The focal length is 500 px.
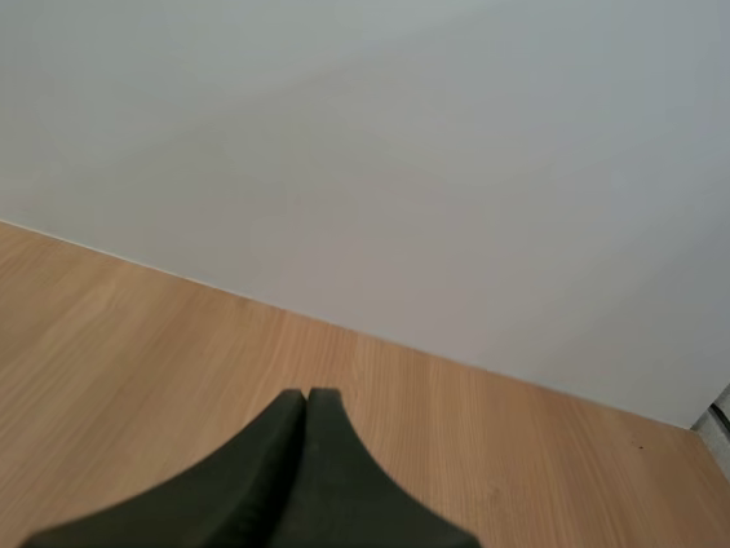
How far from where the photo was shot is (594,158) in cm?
44.1

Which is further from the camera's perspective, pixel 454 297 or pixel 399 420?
pixel 454 297

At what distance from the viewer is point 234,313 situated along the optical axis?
525 millimetres

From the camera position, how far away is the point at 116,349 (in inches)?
17.25

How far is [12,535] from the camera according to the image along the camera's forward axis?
0.969 feet

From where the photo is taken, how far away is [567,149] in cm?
43.9

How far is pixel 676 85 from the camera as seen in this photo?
1.331 ft

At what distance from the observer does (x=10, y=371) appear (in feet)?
1.27

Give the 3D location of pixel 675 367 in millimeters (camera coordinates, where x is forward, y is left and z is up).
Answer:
(544, -340, -103)

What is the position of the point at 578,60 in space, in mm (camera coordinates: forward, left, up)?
(404, -173, 174)

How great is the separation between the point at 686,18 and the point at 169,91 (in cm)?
43.1

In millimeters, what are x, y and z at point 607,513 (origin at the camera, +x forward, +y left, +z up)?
(442, -216, -214)

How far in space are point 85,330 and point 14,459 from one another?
0.14 metres

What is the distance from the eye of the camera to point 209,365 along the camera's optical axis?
455 mm

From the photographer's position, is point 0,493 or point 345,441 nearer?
point 345,441

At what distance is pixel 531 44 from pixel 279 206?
26.6cm

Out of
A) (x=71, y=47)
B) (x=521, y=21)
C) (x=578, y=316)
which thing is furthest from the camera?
(x=578, y=316)

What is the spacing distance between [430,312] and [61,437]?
350mm

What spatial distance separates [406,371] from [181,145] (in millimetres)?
318

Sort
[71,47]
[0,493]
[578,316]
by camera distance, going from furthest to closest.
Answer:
[578,316] → [71,47] → [0,493]

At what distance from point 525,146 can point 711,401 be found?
381 mm

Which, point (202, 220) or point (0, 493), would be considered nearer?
point (0, 493)

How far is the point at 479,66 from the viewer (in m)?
0.41
